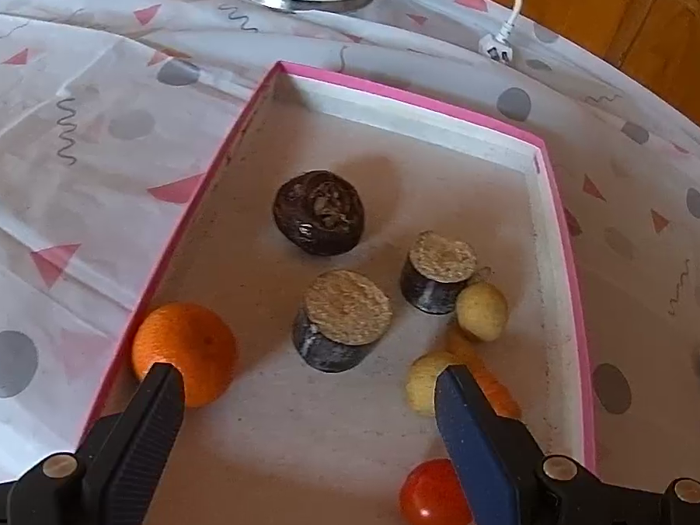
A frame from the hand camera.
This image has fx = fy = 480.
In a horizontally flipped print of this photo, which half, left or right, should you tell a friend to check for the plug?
left
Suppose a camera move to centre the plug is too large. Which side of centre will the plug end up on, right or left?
left
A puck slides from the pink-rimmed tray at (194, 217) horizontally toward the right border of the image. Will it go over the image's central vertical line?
yes
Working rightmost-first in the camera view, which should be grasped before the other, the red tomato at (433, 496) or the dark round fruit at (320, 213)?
the red tomato
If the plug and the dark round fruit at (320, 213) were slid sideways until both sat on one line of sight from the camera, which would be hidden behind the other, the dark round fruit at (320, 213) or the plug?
the plug
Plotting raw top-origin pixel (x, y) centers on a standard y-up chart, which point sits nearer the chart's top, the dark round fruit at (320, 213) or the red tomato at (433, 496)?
the red tomato
